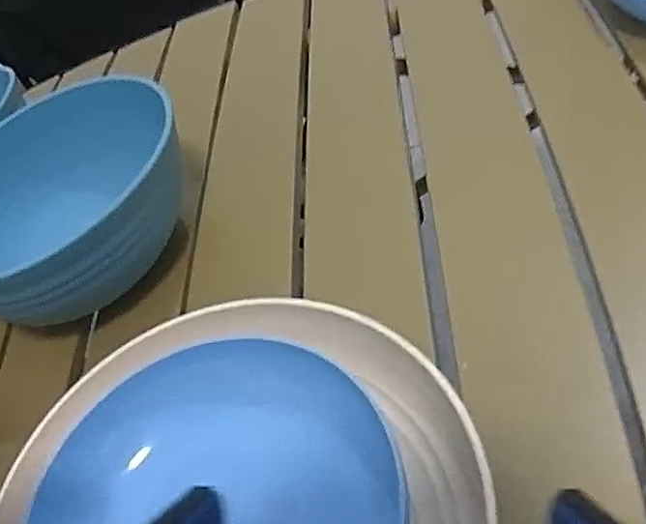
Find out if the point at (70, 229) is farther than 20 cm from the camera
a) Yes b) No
a
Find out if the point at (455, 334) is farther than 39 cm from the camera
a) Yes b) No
b
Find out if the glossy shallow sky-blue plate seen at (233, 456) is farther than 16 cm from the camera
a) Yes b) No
a
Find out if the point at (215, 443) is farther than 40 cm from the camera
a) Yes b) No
b
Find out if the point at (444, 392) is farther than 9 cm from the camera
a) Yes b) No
a
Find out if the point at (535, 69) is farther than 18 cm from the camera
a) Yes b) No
a
